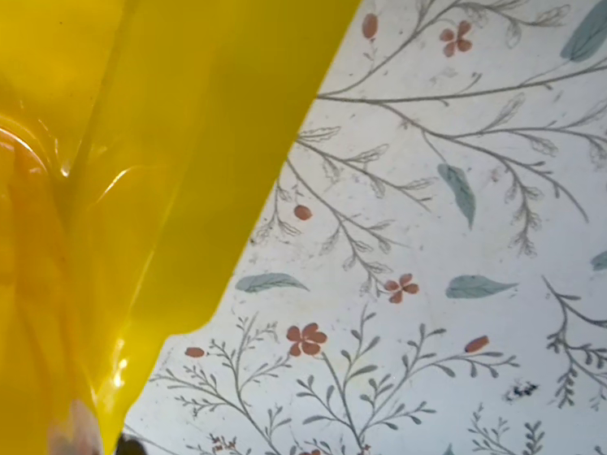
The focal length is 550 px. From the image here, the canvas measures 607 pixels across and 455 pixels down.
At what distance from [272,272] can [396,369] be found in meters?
0.09

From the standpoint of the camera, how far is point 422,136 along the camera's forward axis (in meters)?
0.24

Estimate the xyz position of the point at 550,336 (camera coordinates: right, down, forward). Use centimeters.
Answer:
(10.5, 4.5, 31.9)

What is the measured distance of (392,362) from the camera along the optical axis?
0.971 feet

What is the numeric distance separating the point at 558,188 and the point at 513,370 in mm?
95

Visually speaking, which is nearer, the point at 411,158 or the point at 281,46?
the point at 281,46

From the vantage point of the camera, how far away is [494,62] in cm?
23.1

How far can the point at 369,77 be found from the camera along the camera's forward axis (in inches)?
8.48

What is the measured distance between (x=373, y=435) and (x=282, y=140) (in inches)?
9.69

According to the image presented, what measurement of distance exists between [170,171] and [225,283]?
28 mm

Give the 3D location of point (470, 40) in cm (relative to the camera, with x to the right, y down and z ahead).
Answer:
(5.5, -6.4, 22.2)

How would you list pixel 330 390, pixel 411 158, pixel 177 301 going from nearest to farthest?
pixel 177 301 < pixel 411 158 < pixel 330 390

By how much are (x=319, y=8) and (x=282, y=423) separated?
238 mm

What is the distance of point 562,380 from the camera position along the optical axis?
0.34 meters

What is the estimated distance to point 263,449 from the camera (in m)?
0.30

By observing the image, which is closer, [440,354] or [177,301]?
[177,301]

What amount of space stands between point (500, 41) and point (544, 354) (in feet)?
0.52

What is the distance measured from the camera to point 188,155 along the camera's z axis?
0.10 metres

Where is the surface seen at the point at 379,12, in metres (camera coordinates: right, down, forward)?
(0.024, -0.070, 0.204)

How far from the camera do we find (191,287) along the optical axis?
0.11 m

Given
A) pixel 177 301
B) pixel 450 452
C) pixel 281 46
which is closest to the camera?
pixel 281 46

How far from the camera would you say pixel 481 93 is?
0.24 metres

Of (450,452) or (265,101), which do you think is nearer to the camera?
(265,101)
